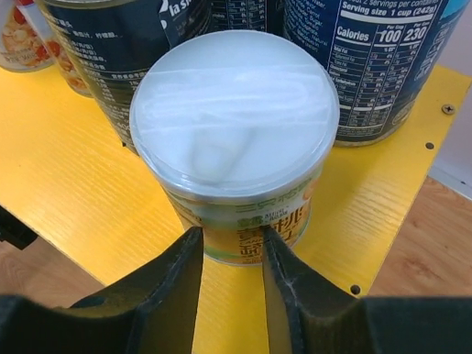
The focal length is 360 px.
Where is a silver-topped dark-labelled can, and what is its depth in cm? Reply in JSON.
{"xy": [115, 22], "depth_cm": 13.2}
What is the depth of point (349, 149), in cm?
21.7
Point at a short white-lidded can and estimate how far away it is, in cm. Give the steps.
Location: (235, 114)
Edge pixels: (165, 188), (332, 84)
Size in pixels = √((332 - 165)² + (188 - 84)²) = 197 px
Actual size ≈ 6.6 cm
Depth = focal length · actual size / size in pixels = 360 · 6.6 / 197 = 12.1 cm
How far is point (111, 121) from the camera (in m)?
0.197
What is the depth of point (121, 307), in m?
0.071
